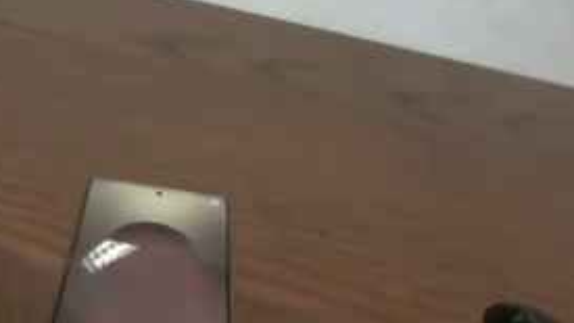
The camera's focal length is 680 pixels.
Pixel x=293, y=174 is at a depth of 0.427 m.
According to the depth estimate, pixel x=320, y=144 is 0.464 m from the camera.
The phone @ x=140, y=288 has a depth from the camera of 0.307 m.
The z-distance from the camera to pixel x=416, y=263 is 0.395 m.
